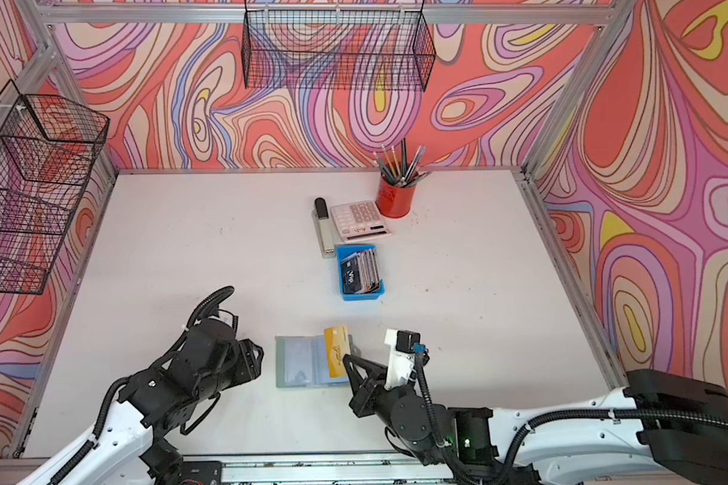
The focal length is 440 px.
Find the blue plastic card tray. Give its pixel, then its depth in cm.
(343, 251), 103.0 cm
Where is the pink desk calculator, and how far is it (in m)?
(359, 221), 1.104 m
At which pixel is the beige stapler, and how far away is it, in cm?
(321, 210), 108.3 cm
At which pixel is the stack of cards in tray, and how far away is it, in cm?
(361, 276), 97.3 cm
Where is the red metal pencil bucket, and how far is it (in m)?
(395, 201), 1.107 m
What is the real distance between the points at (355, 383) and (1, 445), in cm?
66.6
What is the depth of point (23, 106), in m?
0.839
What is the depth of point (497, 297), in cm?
98.7
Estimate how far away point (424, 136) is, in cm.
121.2
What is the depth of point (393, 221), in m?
1.121
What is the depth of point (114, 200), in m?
1.199
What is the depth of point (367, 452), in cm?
79.2
